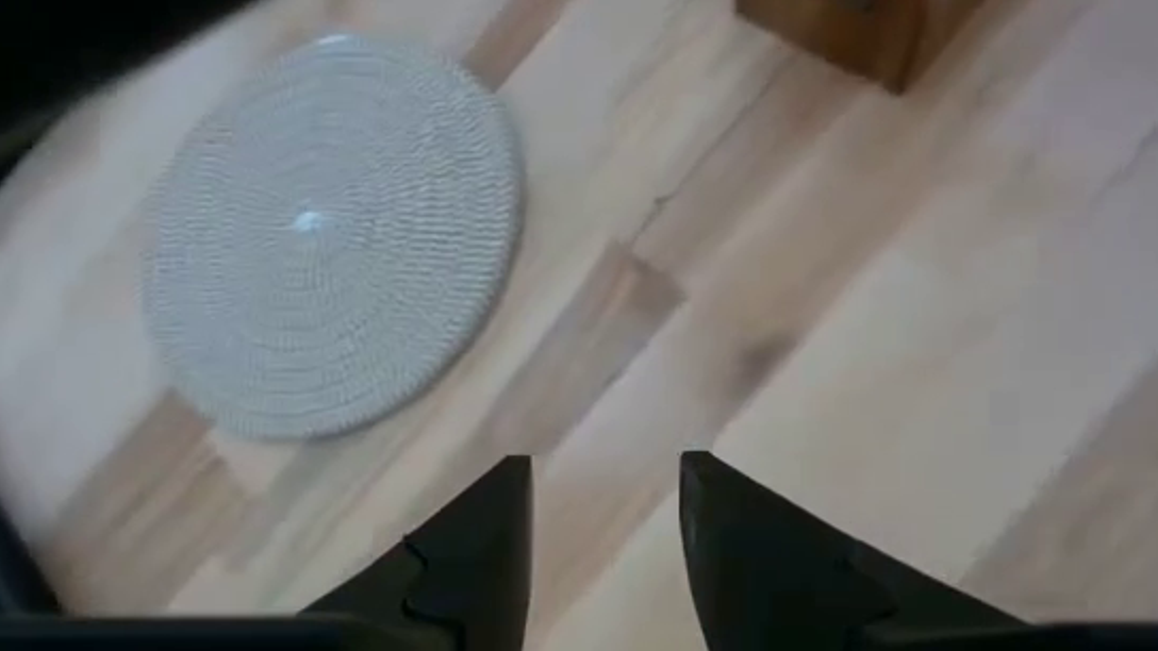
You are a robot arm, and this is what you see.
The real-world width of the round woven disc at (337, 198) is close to 197 millimeters.
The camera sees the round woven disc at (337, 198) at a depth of 318 millimeters.
